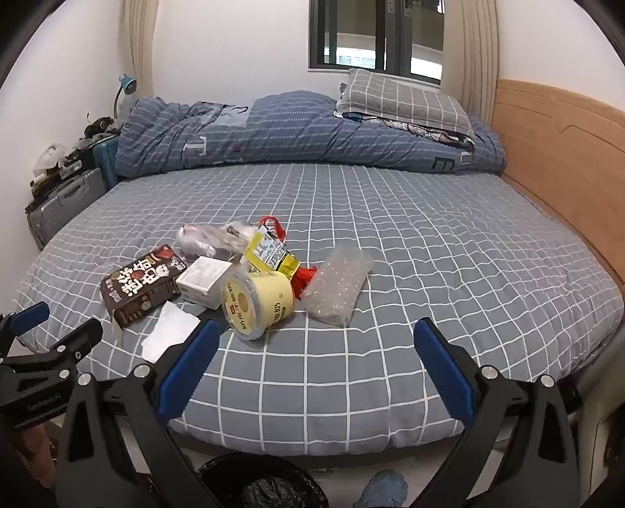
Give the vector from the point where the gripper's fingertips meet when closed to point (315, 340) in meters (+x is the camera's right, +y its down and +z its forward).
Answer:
(-0.004, 0.071, 0.158)

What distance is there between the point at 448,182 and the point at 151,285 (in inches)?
40.52

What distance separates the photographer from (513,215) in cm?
62.9

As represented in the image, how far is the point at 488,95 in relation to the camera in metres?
0.885

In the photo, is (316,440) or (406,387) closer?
(316,440)

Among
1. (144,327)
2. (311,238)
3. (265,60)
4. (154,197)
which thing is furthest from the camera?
(265,60)

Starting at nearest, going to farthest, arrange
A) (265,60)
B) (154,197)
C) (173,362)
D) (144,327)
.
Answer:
(173,362) < (144,327) < (154,197) < (265,60)

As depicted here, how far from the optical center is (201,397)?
22.1 cm

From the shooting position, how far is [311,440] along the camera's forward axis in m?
0.211

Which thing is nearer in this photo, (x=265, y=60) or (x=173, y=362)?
(x=173, y=362)

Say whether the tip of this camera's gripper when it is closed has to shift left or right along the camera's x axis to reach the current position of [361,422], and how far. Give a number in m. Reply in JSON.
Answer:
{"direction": "right", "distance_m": 0.047}

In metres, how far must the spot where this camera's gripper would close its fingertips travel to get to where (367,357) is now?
0.177

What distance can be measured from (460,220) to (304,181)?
505mm

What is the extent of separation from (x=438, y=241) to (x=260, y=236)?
0.369m

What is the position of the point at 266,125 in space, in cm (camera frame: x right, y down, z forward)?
(-20.8, -51.8, 85.2)

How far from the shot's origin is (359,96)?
873 mm

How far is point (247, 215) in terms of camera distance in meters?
0.573

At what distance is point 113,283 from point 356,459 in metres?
0.437

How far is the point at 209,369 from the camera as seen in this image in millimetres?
244

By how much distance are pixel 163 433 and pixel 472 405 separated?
0.090m

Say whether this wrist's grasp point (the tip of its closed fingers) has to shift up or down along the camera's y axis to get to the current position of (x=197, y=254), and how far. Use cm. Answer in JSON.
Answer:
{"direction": "up", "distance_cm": 3.6}

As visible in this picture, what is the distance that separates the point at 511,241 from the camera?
18.98 inches

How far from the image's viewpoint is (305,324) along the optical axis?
31.0 cm

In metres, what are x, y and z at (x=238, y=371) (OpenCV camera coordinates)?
(-0.092, 0.135, 0.247)

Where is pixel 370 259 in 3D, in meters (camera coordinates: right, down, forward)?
(0.087, 0.007, 0.396)

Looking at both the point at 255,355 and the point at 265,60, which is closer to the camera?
the point at 255,355

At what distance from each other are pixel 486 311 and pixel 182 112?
4.621 feet
